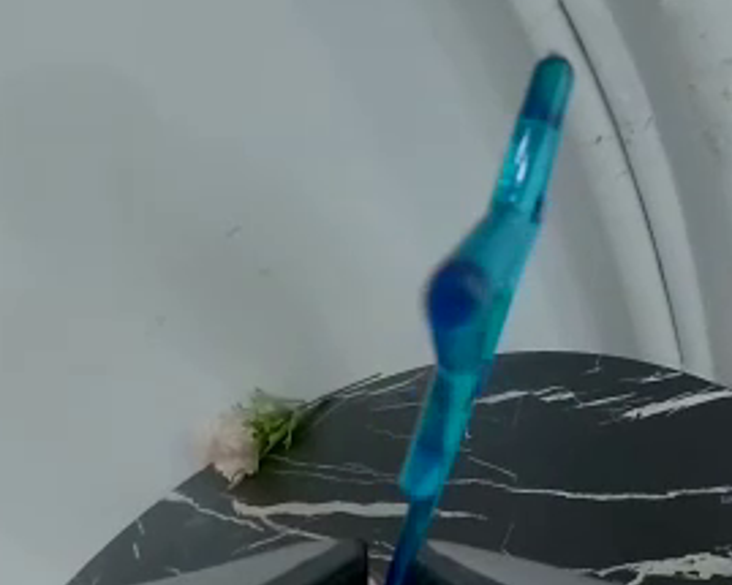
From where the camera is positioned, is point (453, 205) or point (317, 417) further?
point (453, 205)

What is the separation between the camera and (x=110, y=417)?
554 millimetres

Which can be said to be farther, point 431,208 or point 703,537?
point 431,208

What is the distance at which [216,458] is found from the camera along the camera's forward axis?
0.509 m

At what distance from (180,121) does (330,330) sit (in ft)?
1.393

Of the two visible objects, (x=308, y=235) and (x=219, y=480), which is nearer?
(x=219, y=480)

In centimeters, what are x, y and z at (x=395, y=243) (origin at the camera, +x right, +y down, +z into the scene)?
(5.4, -9.0, 74.7)

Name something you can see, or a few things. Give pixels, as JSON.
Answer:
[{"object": "translucent blue star stick", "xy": [461, 330]}]

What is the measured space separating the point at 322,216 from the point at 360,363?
26.2cm

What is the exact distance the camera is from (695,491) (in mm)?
187

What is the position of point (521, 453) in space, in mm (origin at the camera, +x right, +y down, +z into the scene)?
(125, 128, 303)

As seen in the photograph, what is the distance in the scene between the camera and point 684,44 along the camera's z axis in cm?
35.3

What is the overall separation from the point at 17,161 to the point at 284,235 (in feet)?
1.451

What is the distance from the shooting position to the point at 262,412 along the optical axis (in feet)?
1.772

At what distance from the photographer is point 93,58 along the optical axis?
0.564m

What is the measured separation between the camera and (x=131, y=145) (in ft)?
1.928

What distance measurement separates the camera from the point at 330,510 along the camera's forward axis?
1.161 ft

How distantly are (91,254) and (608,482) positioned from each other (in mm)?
687
